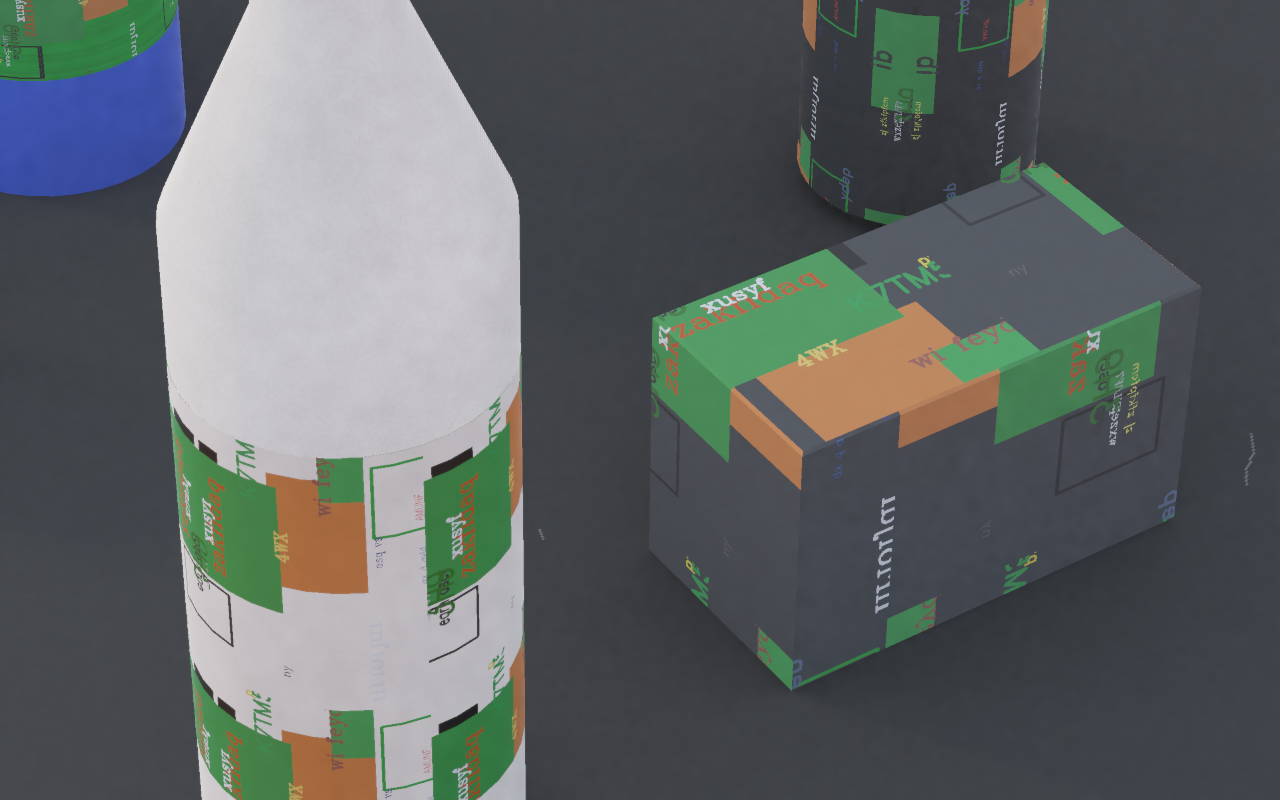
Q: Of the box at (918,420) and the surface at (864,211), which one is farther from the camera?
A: the surface at (864,211)
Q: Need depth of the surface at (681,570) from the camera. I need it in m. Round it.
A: 1.04 meters
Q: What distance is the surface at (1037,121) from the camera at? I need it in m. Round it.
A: 1.17 meters
